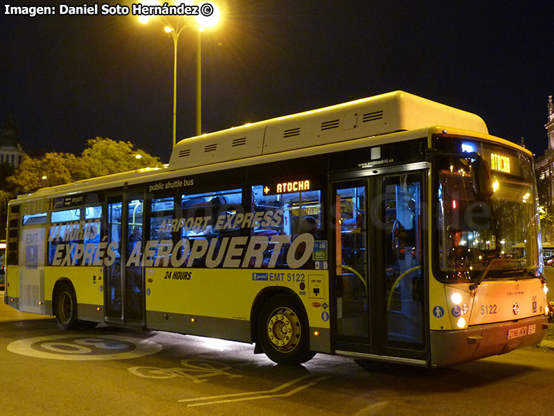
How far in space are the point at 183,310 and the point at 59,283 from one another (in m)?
4.57

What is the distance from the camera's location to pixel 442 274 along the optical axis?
7078mm

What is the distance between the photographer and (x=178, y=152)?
1165cm

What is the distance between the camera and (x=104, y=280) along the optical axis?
12445 millimetres

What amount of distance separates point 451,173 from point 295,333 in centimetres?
326

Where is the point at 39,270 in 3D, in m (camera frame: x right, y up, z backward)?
(-5.56, -1.47, -14.40)

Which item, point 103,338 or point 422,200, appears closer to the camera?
point 422,200

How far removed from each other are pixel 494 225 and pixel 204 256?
15.6ft

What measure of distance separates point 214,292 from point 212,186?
176 cm

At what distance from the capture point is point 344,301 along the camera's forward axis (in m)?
8.13

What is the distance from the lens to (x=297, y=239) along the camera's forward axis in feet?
28.9

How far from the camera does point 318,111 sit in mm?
9523

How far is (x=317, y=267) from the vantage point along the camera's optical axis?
8.48 metres

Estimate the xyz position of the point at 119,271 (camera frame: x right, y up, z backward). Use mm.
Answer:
(-3099, -1246, -12078)

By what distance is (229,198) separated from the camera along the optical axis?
9.95 meters

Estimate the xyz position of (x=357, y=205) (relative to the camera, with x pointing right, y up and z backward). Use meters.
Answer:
(1.07, 0.03, -8.12)

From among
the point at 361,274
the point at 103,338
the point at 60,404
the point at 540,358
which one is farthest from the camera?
the point at 103,338

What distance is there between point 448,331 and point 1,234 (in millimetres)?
49498

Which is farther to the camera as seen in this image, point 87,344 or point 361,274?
point 87,344

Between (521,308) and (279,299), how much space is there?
3324 millimetres

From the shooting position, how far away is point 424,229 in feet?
23.8

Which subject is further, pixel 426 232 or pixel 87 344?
pixel 87 344

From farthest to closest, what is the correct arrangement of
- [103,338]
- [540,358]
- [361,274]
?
1. [103,338]
2. [540,358]
3. [361,274]
